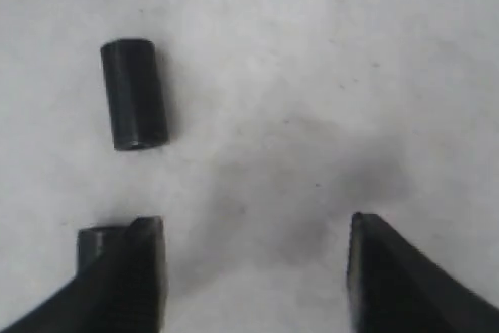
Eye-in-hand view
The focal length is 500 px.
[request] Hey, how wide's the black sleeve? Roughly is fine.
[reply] 15 mm
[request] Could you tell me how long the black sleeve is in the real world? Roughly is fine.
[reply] 30 mm
